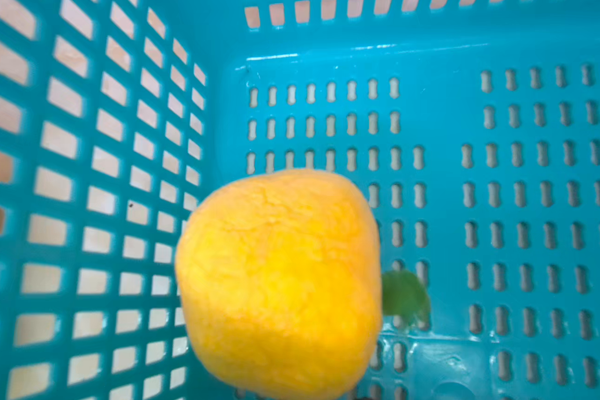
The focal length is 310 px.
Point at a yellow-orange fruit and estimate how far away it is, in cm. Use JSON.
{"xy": [277, 289], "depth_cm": 7.0}
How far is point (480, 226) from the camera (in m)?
0.123
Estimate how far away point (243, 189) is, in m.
0.084
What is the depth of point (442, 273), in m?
0.124
